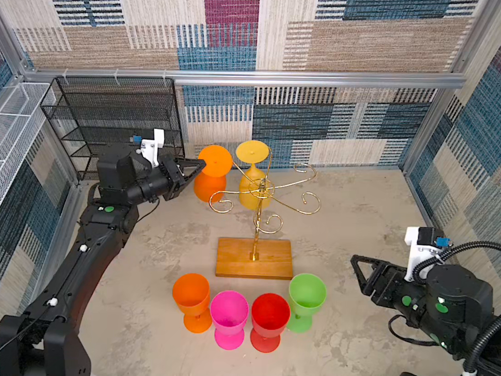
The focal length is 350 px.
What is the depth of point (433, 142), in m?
1.122
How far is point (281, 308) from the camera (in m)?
0.760
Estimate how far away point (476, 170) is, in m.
0.926
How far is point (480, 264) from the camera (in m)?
0.929
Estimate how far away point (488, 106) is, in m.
0.879
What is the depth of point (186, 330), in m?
0.880
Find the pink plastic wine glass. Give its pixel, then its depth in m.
(230, 309), 0.817 m
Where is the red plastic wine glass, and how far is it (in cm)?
(270, 312), 78.0 cm
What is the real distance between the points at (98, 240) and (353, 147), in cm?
96.9
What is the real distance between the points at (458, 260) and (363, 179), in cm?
38.1
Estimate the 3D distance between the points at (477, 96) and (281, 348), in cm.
83.1
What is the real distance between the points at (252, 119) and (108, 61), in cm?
45.7
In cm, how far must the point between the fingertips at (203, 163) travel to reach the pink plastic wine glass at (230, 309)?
34.7
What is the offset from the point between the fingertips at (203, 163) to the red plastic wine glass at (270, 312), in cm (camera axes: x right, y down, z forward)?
14.9, 33.0, 3.1
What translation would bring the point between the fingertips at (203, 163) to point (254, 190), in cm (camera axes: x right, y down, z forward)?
11.0, 5.9, 0.4
